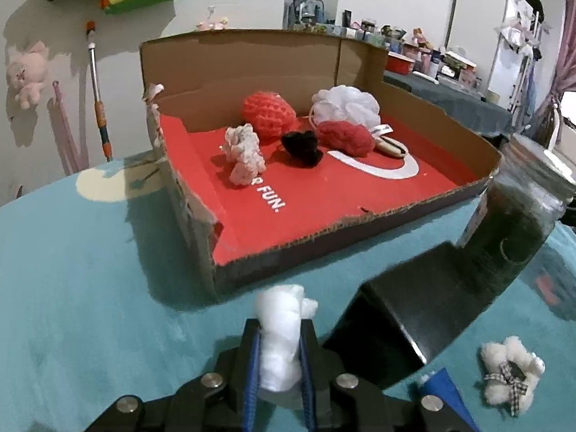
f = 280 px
Is the black case or is the cardboard box the farther one from the camera? Answer: The cardboard box.
Check whether the width of the black scrunchie at column 301, row 148 is under 7 cm. (Y/N) Answer: Y.
Which is closest to the camera between the red pom and the pale scrunchie at column 243, row 155? Answer: The pale scrunchie.
